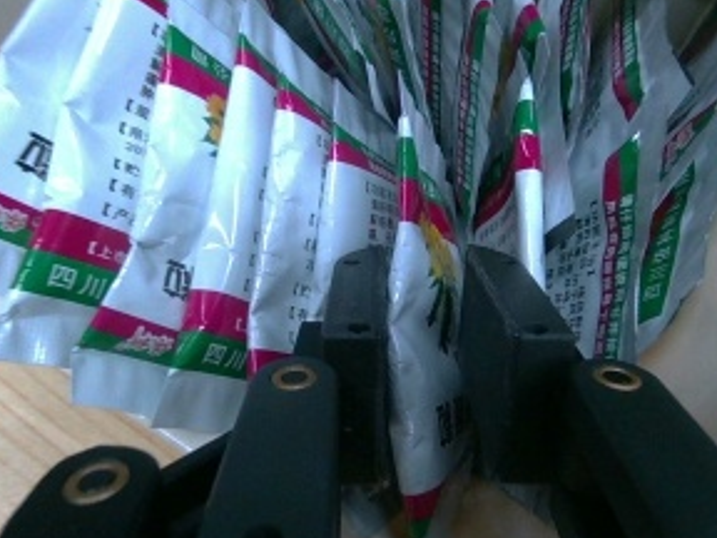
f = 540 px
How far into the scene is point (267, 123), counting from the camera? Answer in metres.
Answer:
0.102 m
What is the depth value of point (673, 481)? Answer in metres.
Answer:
0.052 m
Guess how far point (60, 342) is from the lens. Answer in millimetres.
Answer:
85 mm
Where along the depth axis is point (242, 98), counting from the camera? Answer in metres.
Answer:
0.101 m
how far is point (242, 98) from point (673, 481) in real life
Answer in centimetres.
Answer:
8.9 cm
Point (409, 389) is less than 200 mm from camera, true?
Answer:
yes
